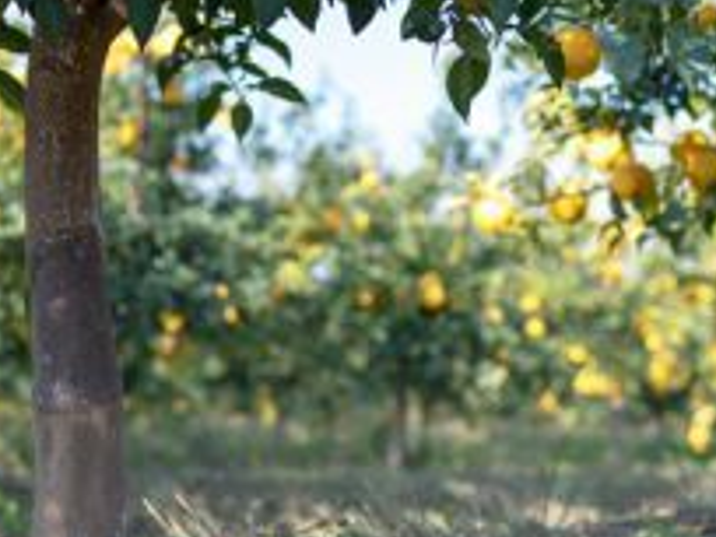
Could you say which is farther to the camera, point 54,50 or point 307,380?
point 307,380

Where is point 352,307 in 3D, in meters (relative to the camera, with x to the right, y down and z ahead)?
(-0.05, 0.29, 12.58)

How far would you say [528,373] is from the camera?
573 inches

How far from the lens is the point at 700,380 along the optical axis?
15.2 m

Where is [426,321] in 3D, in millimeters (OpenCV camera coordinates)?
(515, 407, 12980)

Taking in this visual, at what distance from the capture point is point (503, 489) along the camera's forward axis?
11223 mm

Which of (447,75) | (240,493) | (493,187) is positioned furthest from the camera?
(240,493)

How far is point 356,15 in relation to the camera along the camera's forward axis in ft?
7.55

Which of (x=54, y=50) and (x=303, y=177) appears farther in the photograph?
(x=303, y=177)

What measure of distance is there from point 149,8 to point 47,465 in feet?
3.25

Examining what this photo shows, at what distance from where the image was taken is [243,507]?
10.3 m

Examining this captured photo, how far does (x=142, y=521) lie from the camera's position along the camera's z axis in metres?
8.81

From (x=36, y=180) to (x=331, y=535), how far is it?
1.63 metres

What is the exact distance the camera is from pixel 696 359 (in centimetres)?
1437

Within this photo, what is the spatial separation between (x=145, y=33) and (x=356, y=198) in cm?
959

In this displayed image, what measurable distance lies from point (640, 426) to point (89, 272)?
17.1 metres

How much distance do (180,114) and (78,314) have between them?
7654mm

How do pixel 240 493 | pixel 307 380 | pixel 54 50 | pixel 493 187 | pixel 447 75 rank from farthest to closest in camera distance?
pixel 307 380 → pixel 240 493 → pixel 493 187 → pixel 54 50 → pixel 447 75

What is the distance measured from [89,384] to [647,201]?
2197mm

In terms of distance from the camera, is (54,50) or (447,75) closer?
(447,75)

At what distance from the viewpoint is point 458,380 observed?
1373cm

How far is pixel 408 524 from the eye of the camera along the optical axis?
4.43 meters

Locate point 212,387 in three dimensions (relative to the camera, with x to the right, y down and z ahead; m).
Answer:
(-1.36, 1.12, 15.24)
